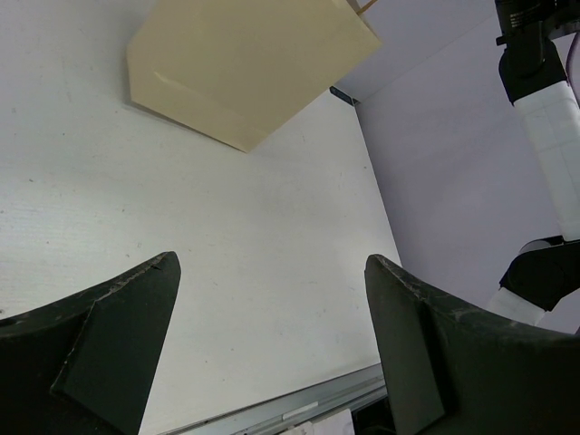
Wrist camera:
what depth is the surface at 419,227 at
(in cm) about 89.2 centimetres
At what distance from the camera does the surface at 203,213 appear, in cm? about 49.9 centimetres
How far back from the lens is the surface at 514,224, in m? about 0.751 metres
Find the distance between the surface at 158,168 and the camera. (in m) about 0.473 metres
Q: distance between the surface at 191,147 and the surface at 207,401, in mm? about 342 millimetres
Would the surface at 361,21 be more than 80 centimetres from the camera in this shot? no
